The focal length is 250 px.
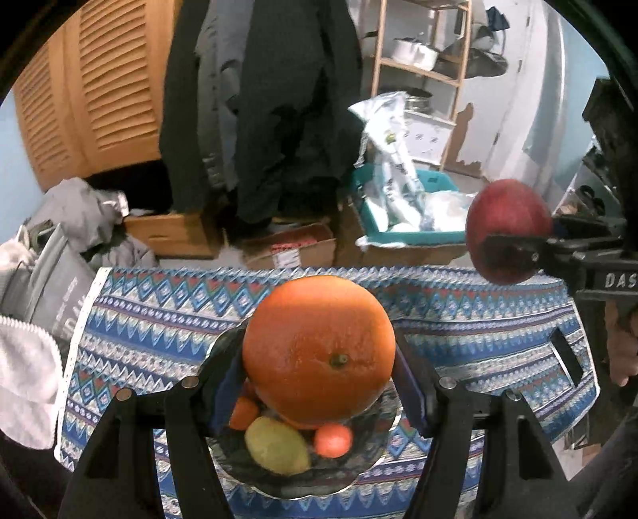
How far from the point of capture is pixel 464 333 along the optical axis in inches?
13.95

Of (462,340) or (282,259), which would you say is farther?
(282,259)

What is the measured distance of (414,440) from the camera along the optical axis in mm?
235

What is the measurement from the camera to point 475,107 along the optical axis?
1139mm

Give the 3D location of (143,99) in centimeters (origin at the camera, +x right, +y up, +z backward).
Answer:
(-42.2, 41.2, -36.9)

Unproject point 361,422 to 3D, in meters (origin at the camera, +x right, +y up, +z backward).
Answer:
(0.056, -0.195, -0.266)

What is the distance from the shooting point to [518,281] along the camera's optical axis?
0.400 ft

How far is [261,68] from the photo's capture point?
1.041ft

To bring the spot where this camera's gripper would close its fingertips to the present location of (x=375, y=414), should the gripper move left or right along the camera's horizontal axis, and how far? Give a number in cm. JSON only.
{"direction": "right", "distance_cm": 7.5}

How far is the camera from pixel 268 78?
1.086 feet

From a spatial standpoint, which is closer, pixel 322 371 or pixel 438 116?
pixel 322 371

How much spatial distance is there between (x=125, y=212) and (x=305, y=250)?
658 millimetres

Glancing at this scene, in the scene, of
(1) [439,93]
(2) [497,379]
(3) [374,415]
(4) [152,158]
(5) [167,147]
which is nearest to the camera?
(3) [374,415]

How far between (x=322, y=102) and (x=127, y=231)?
0.771 meters

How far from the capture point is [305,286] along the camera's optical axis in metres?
0.094

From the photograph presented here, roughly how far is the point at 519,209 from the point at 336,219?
65.5 cm

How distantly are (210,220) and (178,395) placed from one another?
77.9 cm

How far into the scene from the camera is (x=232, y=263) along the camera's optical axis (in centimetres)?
85.2

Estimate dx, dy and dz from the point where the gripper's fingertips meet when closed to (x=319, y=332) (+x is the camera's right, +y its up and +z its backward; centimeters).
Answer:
(0.1, 1.3, 4.9)

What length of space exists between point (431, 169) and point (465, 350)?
0.633 metres

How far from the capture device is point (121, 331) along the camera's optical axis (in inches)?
11.44

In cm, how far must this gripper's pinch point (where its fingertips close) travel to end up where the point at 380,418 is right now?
22.2

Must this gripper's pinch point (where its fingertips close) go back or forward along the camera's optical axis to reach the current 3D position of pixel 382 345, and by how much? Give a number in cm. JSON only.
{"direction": "back", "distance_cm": 4.4}

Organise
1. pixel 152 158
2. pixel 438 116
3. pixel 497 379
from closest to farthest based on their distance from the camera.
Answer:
pixel 497 379 → pixel 152 158 → pixel 438 116

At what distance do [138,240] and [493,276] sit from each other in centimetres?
97.3

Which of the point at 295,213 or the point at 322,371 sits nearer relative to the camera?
the point at 322,371

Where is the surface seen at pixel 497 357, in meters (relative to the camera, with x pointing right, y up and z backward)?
(0.322, -0.158, -0.331)
